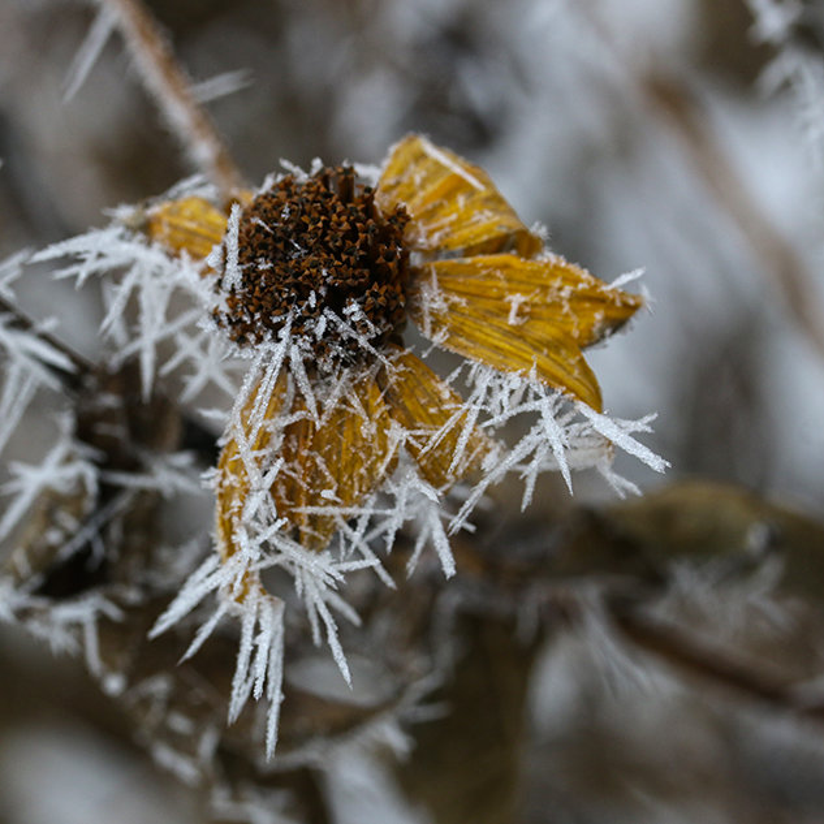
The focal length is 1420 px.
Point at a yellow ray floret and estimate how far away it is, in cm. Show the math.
Location: (535, 292)
Endpoints: (421, 274), (634, 313)
Apparent span = √((634 - 421)² + (313 - 274)²) = 217 px
Physical span ≈ 1.4 cm
Distance from the camera = focal length × physical span / apparent span = 1420 × 1.4 / 217 = 9.2 cm
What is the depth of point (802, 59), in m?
0.124
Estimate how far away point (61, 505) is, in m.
0.115
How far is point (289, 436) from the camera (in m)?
0.096
